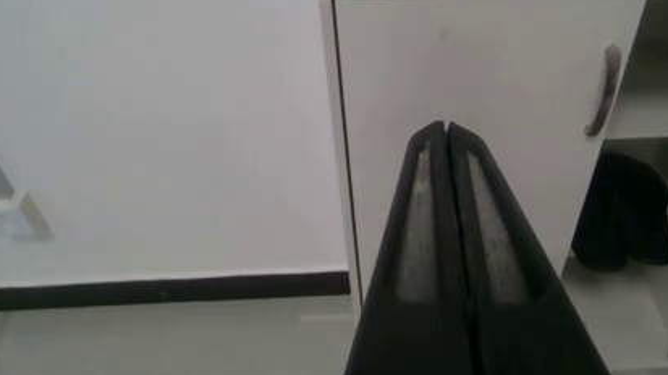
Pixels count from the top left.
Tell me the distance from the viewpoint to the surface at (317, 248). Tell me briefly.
Somewhere near 90.0 cm.
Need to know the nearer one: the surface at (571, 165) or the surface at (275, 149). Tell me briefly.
The surface at (571, 165) is in front.
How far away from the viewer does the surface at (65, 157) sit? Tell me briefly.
77.5 cm or so.
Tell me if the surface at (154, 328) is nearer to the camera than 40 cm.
no
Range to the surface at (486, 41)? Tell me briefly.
It's roughly 34.9 cm from the lens.
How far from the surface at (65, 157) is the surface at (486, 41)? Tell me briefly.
About 63.4 cm.
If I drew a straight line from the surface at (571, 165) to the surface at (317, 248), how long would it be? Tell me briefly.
Approximately 53.4 cm.
